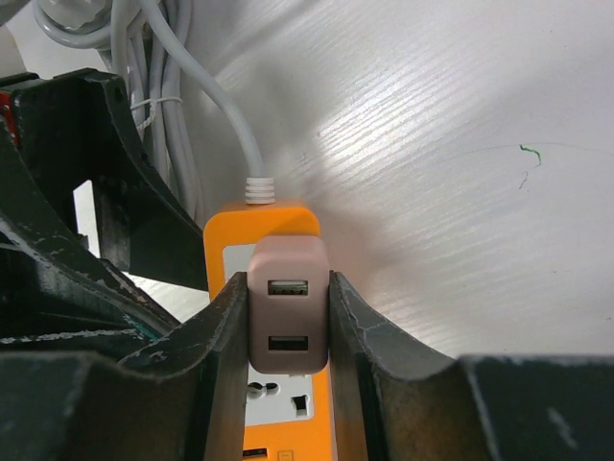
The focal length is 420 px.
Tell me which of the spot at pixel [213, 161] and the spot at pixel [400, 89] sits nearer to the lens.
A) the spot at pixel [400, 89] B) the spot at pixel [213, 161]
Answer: A
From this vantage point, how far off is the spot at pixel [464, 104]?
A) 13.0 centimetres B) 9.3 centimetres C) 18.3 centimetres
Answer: C
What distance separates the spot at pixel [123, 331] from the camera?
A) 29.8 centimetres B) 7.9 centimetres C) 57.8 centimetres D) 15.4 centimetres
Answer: D
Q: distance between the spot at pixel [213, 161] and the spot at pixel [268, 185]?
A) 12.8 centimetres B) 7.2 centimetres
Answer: B
